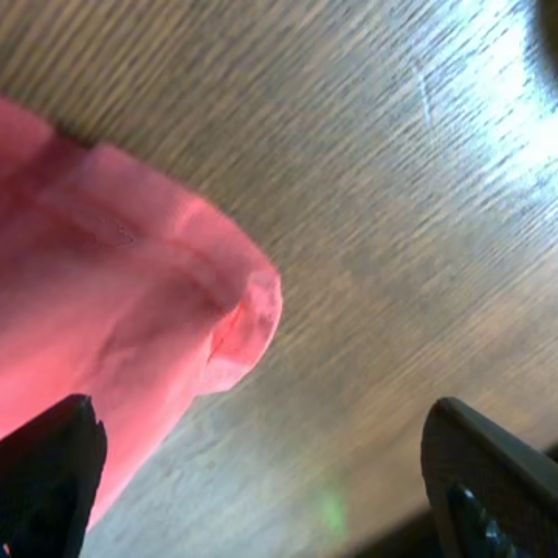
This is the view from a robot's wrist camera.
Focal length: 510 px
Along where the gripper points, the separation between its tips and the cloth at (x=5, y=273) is 51 mm.
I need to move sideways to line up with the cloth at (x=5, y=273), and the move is 69 mm to the left.
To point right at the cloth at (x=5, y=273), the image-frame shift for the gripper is up.
